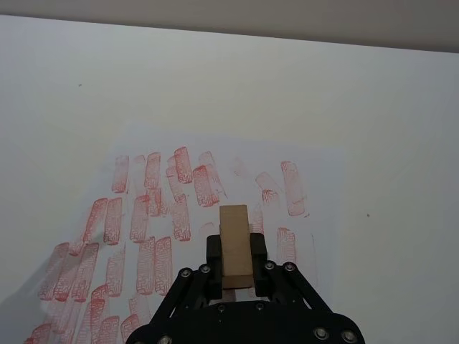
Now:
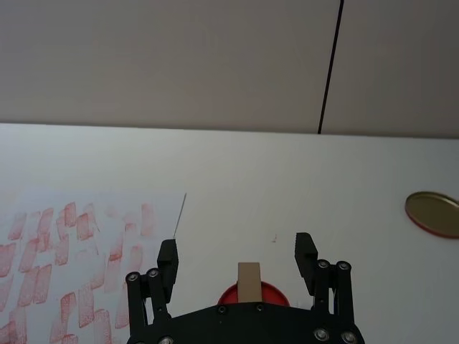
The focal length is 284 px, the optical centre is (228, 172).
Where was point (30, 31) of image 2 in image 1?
out of view
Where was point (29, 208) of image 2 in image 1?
[131, 150]
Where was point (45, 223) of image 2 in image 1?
[153, 174]
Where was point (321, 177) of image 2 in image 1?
out of view
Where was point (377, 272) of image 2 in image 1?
out of view
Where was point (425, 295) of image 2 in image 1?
out of view
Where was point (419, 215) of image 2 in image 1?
out of view
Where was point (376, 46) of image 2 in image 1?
out of view
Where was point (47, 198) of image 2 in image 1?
[151, 138]
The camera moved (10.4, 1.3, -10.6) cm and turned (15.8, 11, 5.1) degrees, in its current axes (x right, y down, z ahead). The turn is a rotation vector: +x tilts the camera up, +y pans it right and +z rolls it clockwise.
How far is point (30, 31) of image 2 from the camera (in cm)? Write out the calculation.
In image 1: out of view, so can't triangulate
Estimated depth ~ 39.1 cm
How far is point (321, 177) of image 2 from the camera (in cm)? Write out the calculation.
In image 1: out of view, so can't triangulate
Estimated depth ~ 35.2 cm
